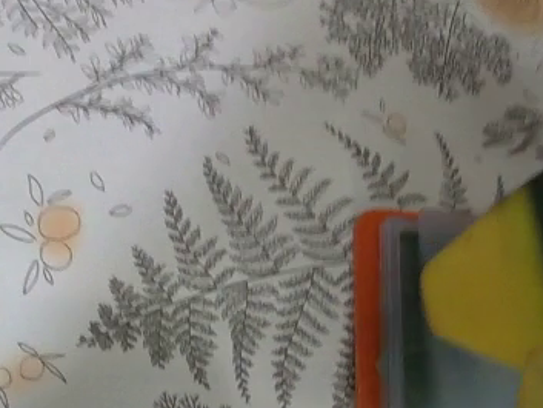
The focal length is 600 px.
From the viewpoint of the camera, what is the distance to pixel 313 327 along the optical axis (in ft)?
0.646

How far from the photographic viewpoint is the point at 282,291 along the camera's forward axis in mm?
197

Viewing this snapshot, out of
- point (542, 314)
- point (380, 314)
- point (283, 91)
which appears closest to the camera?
point (542, 314)

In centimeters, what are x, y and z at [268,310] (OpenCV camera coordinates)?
(-0.1, 3.4, 19.4)

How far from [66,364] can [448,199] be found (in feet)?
0.466

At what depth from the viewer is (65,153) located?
0.190m

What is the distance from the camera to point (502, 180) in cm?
23.2

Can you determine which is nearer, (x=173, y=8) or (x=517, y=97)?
(x=173, y=8)

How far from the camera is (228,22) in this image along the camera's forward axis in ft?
0.722

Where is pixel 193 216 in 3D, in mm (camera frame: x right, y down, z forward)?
(-26, 4, 196)

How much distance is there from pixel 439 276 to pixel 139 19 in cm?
14.0

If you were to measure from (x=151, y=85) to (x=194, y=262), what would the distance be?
0.209ft

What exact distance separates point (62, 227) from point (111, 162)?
0.027 metres

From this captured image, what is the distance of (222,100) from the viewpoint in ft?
0.690

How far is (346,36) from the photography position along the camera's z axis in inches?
9.16

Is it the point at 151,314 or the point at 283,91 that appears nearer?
the point at 151,314

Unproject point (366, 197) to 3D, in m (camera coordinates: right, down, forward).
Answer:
(0.033, -0.002, 0.215)

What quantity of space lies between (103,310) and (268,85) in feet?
0.320

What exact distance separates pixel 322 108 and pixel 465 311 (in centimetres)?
11.0

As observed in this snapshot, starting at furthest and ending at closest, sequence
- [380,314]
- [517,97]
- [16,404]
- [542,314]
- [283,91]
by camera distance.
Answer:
[517,97]
[283,91]
[380,314]
[16,404]
[542,314]

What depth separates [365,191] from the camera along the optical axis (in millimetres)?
216

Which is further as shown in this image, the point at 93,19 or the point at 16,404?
the point at 93,19

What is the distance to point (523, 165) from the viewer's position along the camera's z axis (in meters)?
0.237
